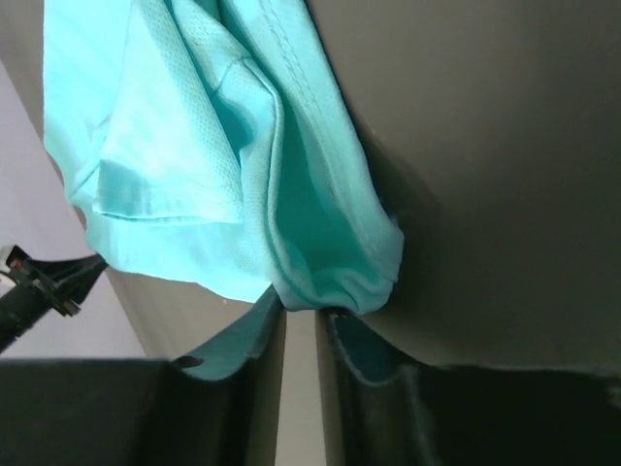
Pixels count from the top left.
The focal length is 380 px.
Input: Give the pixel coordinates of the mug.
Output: not in frame
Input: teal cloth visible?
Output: yes
